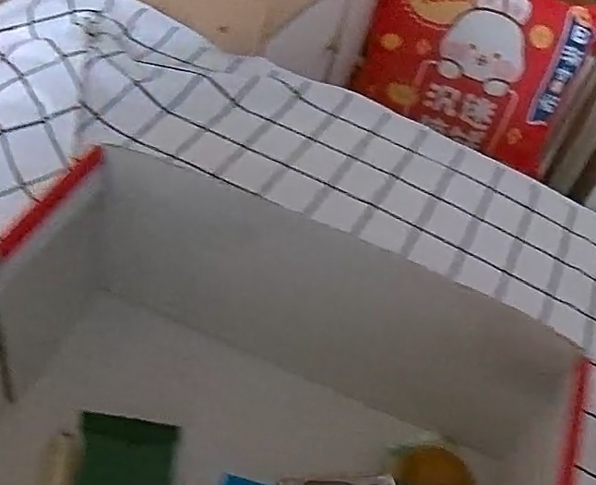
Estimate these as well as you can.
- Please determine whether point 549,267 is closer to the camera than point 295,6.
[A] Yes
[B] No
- A
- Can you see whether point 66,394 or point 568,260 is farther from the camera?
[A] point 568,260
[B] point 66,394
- A
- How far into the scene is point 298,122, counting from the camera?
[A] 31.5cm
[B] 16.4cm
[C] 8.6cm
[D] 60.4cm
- D
